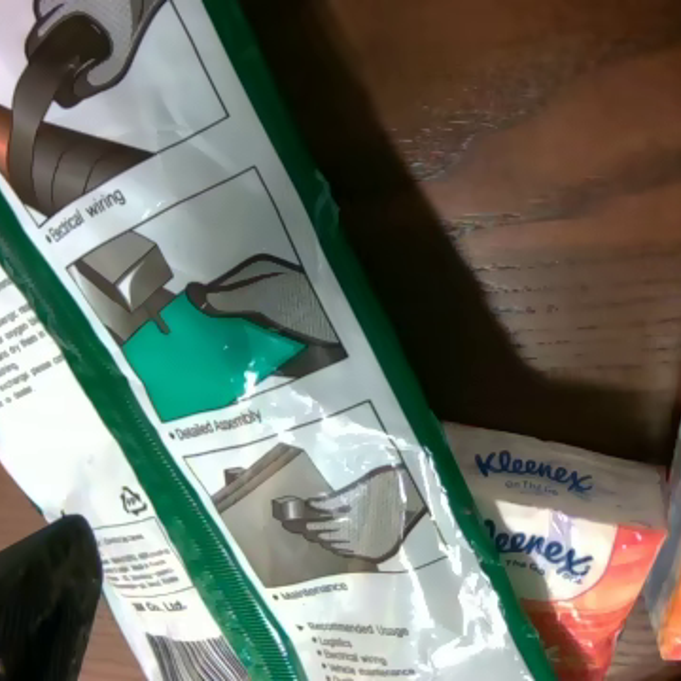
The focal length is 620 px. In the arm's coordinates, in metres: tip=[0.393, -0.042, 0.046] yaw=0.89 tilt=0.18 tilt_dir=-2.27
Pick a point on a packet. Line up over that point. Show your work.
Packet: at (127, 301)
Going straight down, the gripper lands at: (418, 458)
Gap right in the picture ≈ -0.059 m
Gap up in the picture ≈ 0.027 m
Picture right, in the arm's axes = (cos(yaw), sin(yaw)) = (cos(0.89), sin(0.89)) = (0.629, 0.777)
Picture up, in the arm's axes = (-sin(yaw), cos(yaw)) = (-0.777, 0.629)
Move = gap right × picture right + gap up × picture up = -0.059 × (0.629, 0.777) + 0.027 × (-0.777, 0.629) = (-0.058, -0.029) m
Target = tip + move = (0.393, -0.042) + (-0.058, -0.029) = (0.335, -0.071) m
Length of the move = √((-0.058)² + (-0.029)²) = 0.065 m
Lined up already (within 0.02 m)? 0.065 ≥ 0.02, so no
